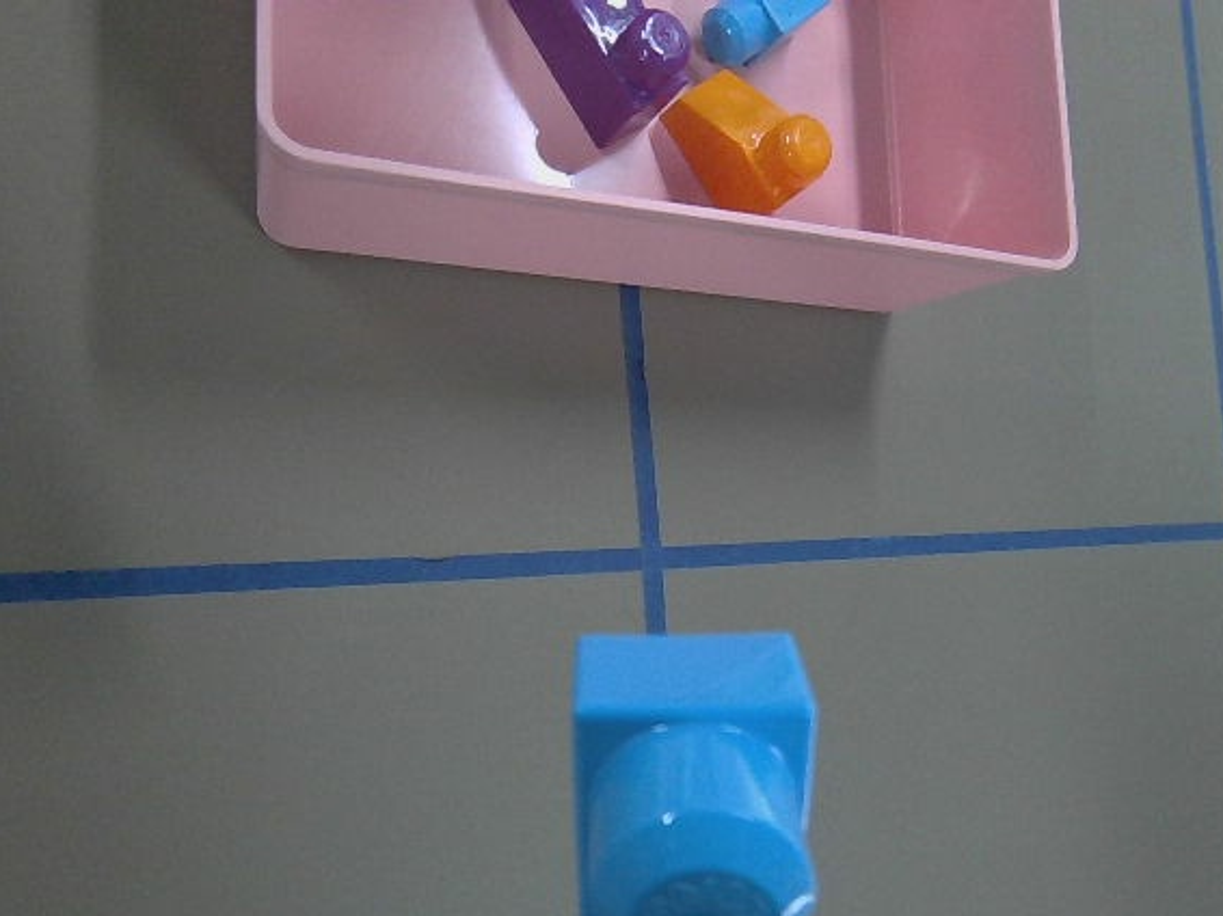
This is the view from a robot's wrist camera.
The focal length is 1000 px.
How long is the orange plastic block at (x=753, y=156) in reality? 0.064 meters.
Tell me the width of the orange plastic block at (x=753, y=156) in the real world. 0.045 meters.
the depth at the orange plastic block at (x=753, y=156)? 0.428 meters.
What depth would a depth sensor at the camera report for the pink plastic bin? 0.408 meters.
